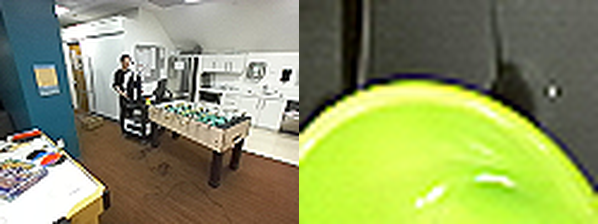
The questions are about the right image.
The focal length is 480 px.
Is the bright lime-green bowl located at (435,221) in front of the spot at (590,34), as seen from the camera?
yes
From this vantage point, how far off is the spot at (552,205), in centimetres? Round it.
Along the camera's viewing axis, the spot at (552,205) is 13 centimetres out.
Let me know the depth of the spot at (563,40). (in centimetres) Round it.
From where the picture was taken, the spot at (563,40) is about 43 centimetres away.
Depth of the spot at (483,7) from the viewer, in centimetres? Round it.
Measured from the camera, the spot at (483,7) is 52 centimetres away.
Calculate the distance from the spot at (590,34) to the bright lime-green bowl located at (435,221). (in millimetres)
Measured in 3D, the distance from the spot at (590,34) to the bright lime-green bowl located at (435,221) is 299 millimetres.
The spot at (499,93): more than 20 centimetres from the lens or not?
yes
